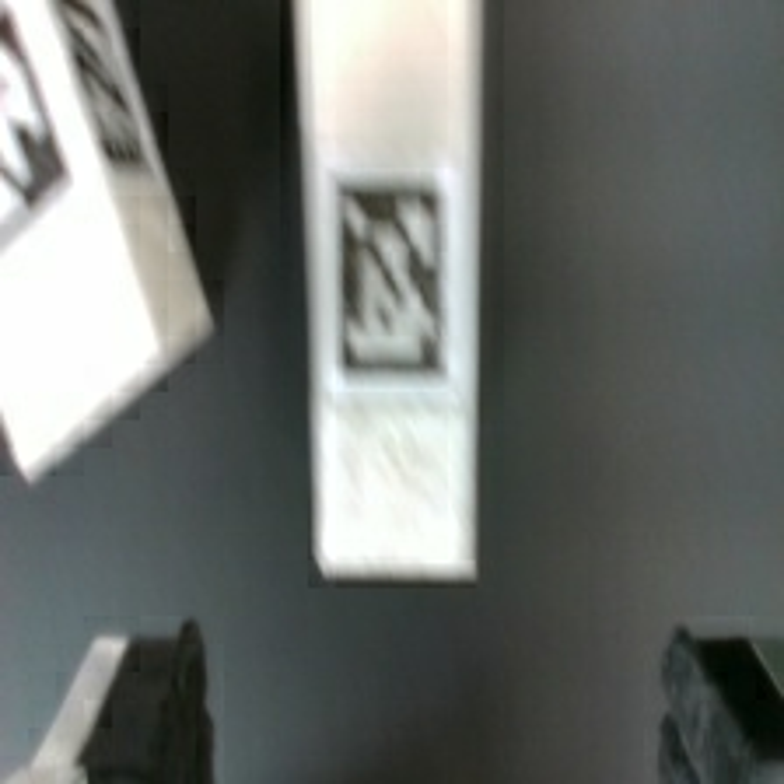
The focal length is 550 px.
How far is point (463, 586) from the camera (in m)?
0.14
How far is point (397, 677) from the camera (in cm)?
14.3
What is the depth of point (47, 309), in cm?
10.0
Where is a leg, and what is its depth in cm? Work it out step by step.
Pixel: (393, 299)
Endpoints: (309, 290), (474, 290)
Size in pixels = 474 − 309 = 165 px
Real size ≈ 3.0 cm
Depth = focal length × real size / size in pixels = 550 × 3.0 / 165 = 10.0 cm
